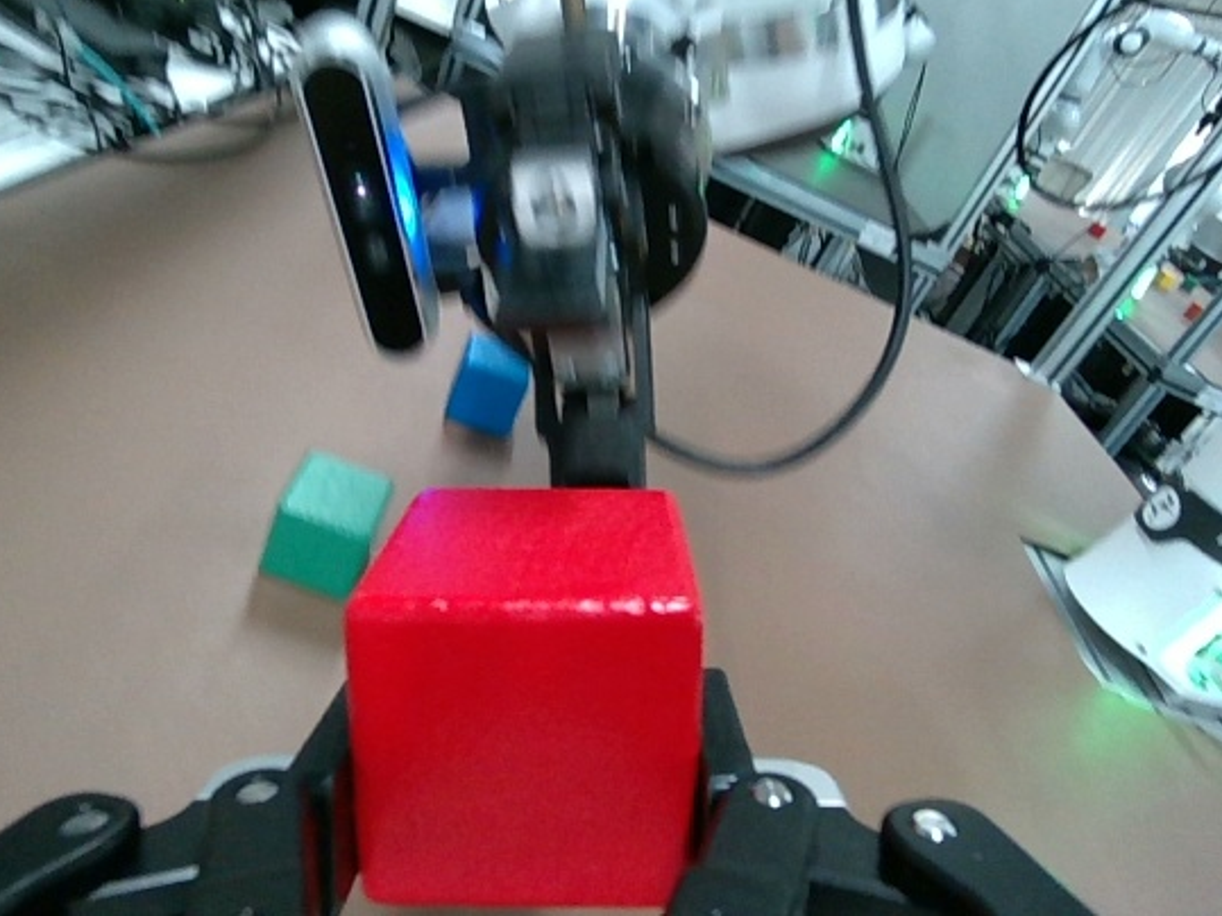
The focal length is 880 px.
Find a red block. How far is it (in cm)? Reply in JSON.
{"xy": [522, 626], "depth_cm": 12.3}
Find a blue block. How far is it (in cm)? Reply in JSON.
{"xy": [490, 382], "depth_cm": 64.6}
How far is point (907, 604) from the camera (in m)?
0.71
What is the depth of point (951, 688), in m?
0.63
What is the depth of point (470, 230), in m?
0.30
